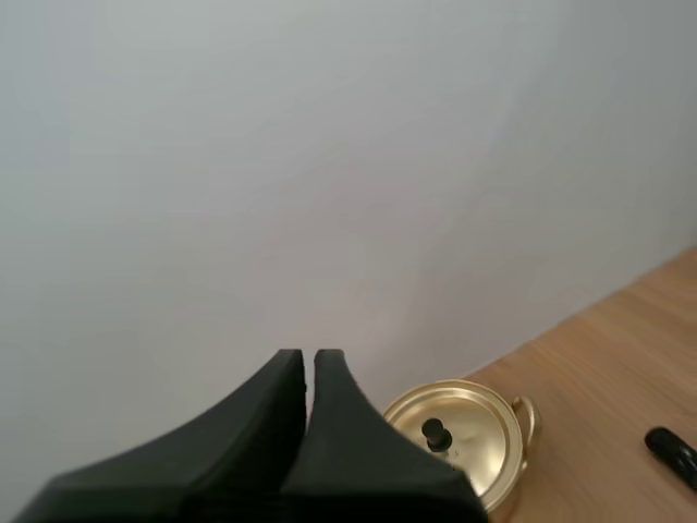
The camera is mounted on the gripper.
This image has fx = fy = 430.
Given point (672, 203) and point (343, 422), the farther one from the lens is point (672, 203).
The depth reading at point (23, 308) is 400mm.
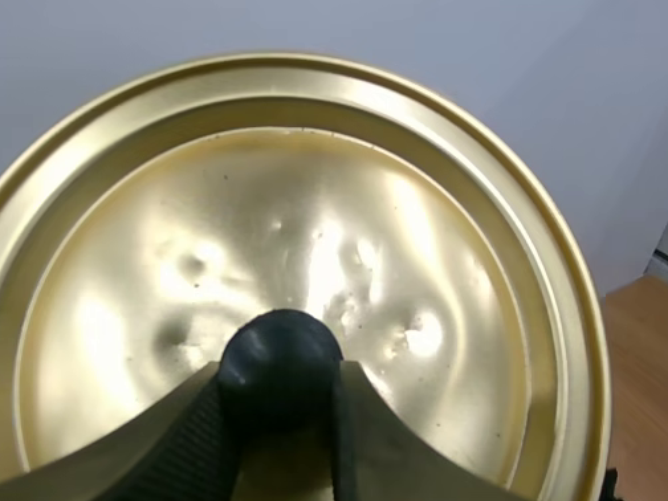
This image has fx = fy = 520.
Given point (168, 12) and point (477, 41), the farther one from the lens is point (477, 41).
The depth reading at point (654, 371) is 616mm.
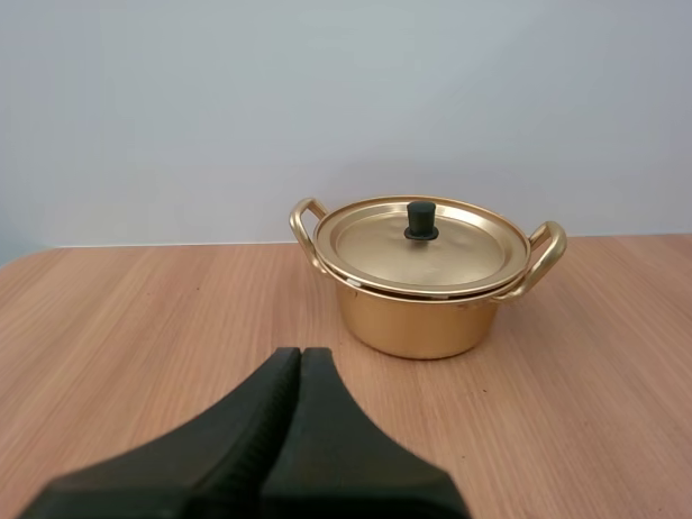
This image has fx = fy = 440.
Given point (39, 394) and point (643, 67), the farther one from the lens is point (643, 67).
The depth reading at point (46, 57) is 394mm.
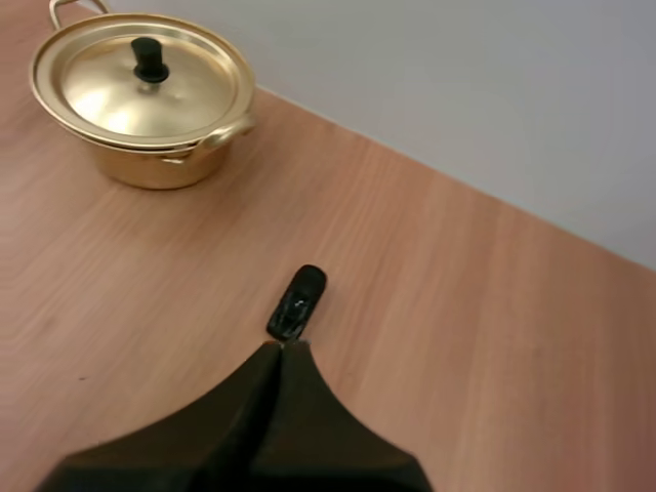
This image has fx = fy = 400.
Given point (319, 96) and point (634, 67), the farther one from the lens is point (319, 96).
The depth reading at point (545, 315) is 379mm.
